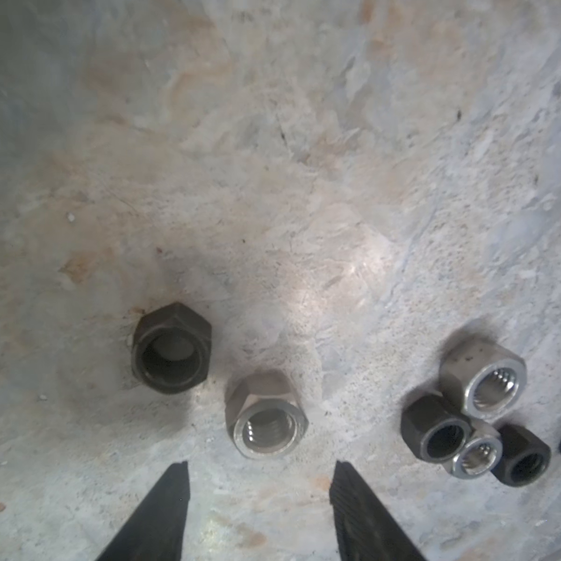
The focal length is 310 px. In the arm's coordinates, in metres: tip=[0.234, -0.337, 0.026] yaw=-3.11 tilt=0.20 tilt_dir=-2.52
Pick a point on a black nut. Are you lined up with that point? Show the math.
Black nut: at (172, 347)
Spot straight below the gripper: (253, 451)
Error right in the image ≈ -0.023 m
Error up in the image ≈ 0.037 m
Image right, in the arm's axes = (cos(yaw), sin(yaw)) = (cos(-3.11), sin(-3.11)) = (-1.000, -0.032)
Image up, in the arm's axes = (-sin(yaw), cos(yaw)) = (0.032, -1.000)
Move = error right * image right + error up * image up = -0.023 * (-1.000, -0.032) + 0.037 * (0.032, -1.000) = (0.024, -0.036) m
Target = tip + move = (0.234, -0.337) + (0.024, -0.036) = (0.258, -0.373) m
Length of the move = sqrt(0.024^2 + (-0.036)^2) = 0.043 m
Lined up (within 0.02 m)? 0.043 >= 0.02, so no
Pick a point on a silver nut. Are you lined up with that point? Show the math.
Silver nut: at (268, 420)
Spot straight below the gripper: (253, 451)
Error right in the image ≈ 0.005 m
Error up in the image ≈ 0.007 m
Image right, in the arm's axes = (cos(yaw), sin(yaw)) = (cos(-3.11), sin(-3.11)) = (-1.000, -0.032)
Image up, in the arm's axes = (-sin(yaw), cos(yaw)) = (0.032, -1.000)
Move = error right * image right + error up * image up = 0.005 * (-1.000, -0.032) + 0.007 * (0.032, -1.000) = (-0.005, -0.007) m
Target = tip + move = (0.234, -0.337) + (-0.005, -0.007) = (0.229, -0.344) m
Length of the move = sqrt((-0.005)^2 + (-0.007)^2) = 0.009 m
Lined up (within 0.02 m)? 0.009 < 0.02, so yes
